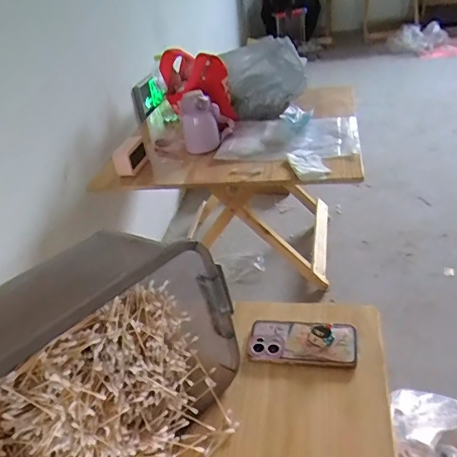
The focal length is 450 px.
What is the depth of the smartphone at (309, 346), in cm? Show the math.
Opposite edges: (248, 341), (356, 346)
True span across the view: about 16.8 cm
Span in the image = sqrt((356 - 248)^2 + (346 - 341)^2) = 108 px
Distance = focal length * true span / span in the image = 450 * 16.8 / 108 = 70.0 cm
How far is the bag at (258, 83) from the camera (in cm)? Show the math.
Opposite edges: (255, 41), (277, 117)
True span across the view: about 28.0 cm
Span in the image = sqrt((277 - 255)^2 + (117 - 41)^2) = 79 px
Distance = focal length * true span / span in the image = 450 * 28.0 / 79 = 159.5 cm
